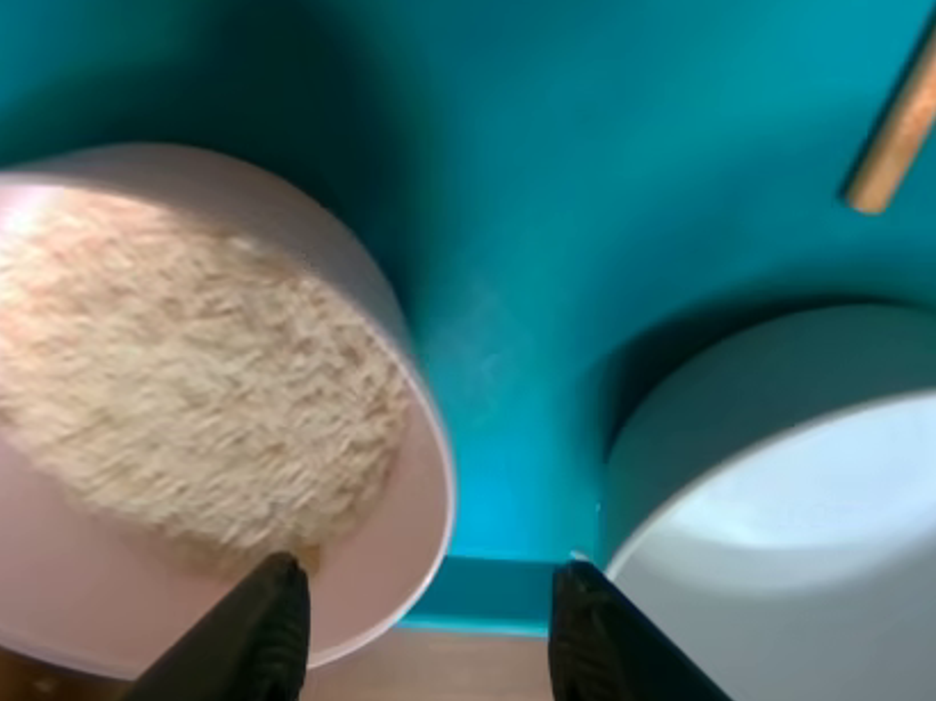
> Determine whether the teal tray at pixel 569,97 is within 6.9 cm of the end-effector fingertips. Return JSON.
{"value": false}
